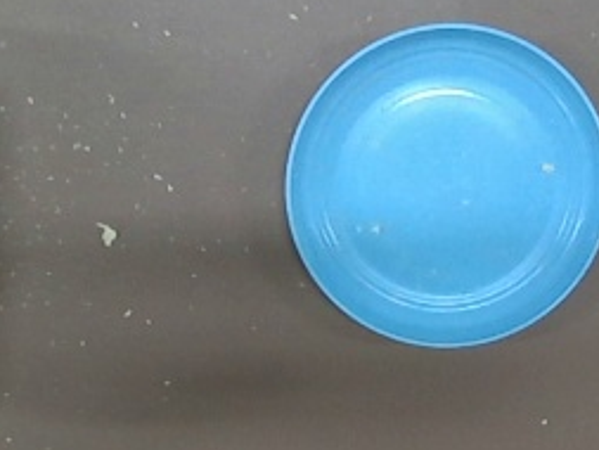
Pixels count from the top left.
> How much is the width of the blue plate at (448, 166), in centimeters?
About 19.8 cm.
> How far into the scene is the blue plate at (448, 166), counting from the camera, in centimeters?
The camera is 57.1 cm from the blue plate at (448, 166).
